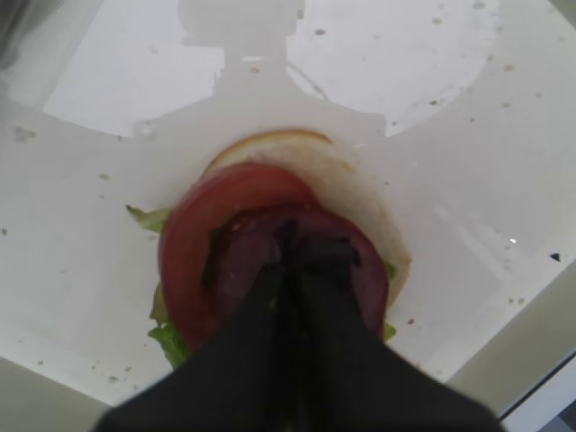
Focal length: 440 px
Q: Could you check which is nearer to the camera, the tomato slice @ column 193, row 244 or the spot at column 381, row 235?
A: The tomato slice @ column 193, row 244
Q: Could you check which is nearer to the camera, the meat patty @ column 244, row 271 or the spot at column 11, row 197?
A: The meat patty @ column 244, row 271
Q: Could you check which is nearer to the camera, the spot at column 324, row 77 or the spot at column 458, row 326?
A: The spot at column 324, row 77
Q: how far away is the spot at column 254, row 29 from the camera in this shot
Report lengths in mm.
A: 144 mm
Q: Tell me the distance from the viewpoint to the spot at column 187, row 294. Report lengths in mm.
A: 140 mm
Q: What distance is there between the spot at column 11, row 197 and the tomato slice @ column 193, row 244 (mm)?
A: 75 mm
